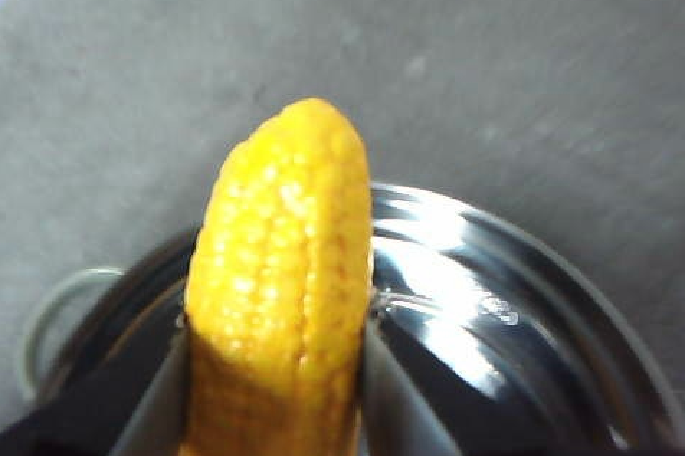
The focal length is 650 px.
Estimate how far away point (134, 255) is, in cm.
45.6
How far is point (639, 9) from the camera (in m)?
0.44
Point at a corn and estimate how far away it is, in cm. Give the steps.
Location: (278, 276)
Edge pixels: (187, 315), (361, 333)
Apparent span = sqrt((361 - 187)^2 + (333 - 315)^2) = 175 px
Actual span: about 3.1 cm
Depth = focal length * actual span / apparent span = 650 * 3.1 / 175 = 11.5 cm
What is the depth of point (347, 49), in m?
0.50
